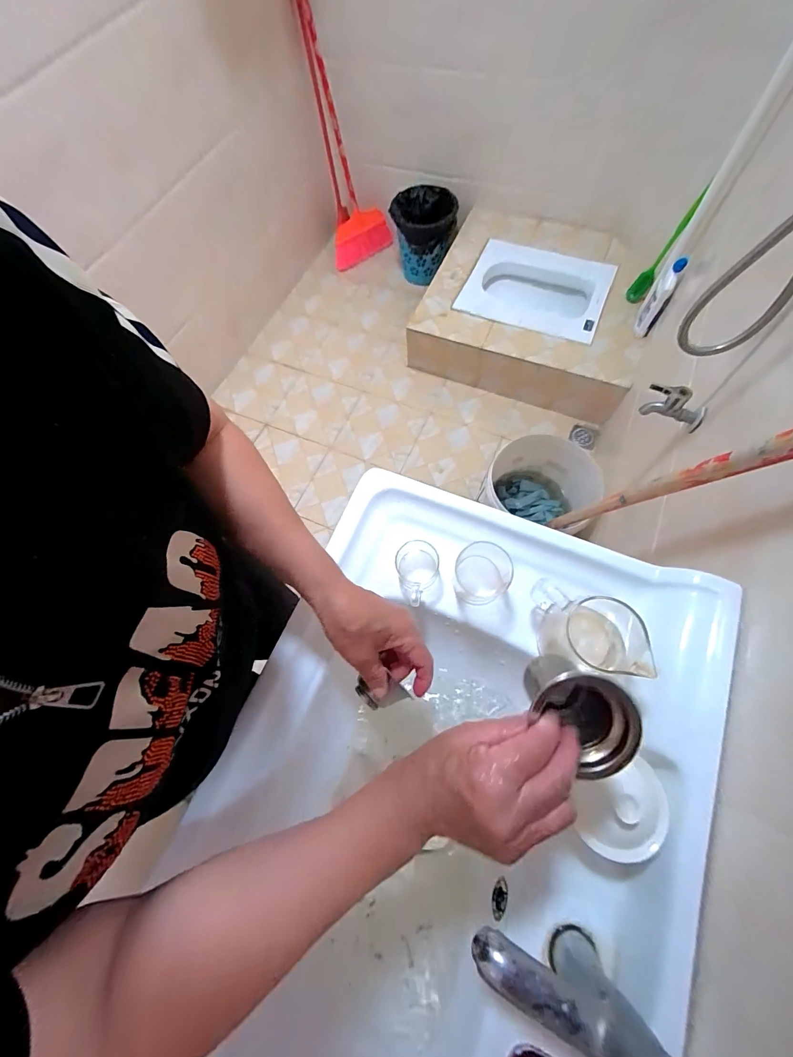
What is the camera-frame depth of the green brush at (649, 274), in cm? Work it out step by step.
Edge pixels: (708, 184), (629, 303)
Actual span parallel to the image plane ~ 46.7 cm
Span in the image = sqrt((708 - 629)**2 + (303 - 184)**2) = 143 px
Focal length ~ 370 px
Depth = focal length * actual span / span in the image = 370 * 46.7 / 143 = 120.8 cm
